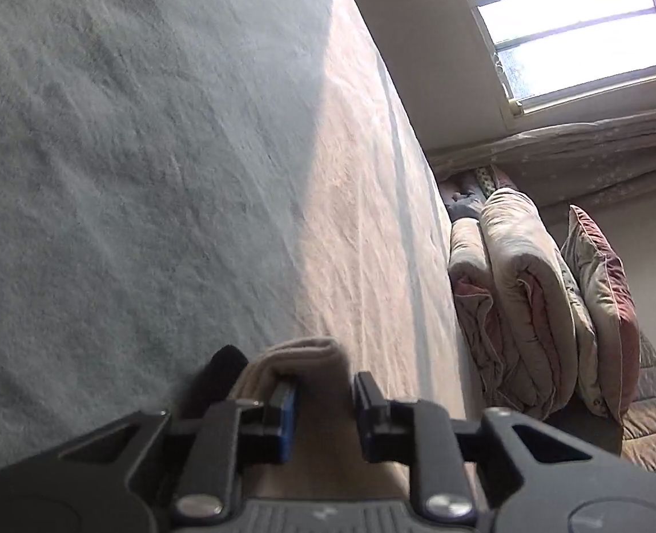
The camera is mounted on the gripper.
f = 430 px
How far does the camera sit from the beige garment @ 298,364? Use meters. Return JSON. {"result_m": 0.142}
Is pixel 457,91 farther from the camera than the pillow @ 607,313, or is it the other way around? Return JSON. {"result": "pixel 457,91"}
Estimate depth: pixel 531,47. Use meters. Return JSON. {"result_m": 2.042}
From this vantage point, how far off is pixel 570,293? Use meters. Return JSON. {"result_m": 1.044}
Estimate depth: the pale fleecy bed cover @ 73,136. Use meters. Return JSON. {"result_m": 0.128}
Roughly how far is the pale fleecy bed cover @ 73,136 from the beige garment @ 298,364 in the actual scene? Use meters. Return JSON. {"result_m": 0.115}
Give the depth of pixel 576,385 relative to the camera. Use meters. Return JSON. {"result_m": 1.020}
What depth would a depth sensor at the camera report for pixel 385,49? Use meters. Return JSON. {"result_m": 2.070}
